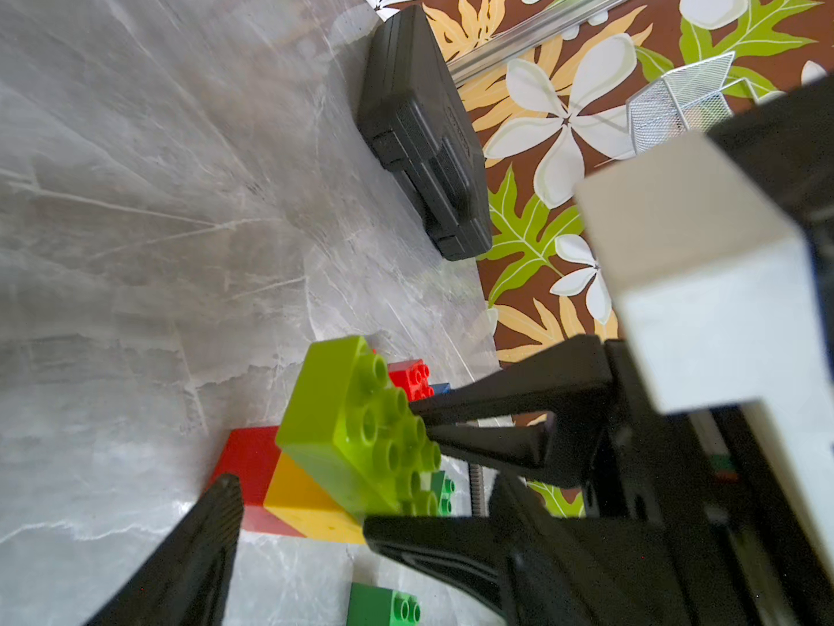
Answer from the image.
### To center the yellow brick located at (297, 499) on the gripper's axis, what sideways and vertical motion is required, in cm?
left 2.4 centimetres / down 4.0 centimetres

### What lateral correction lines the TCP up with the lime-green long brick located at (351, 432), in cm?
left 0.4 centimetres

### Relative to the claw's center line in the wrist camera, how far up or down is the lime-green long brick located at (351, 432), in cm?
up 0.8 centimetres

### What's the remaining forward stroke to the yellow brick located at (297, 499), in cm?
2.7 centimetres

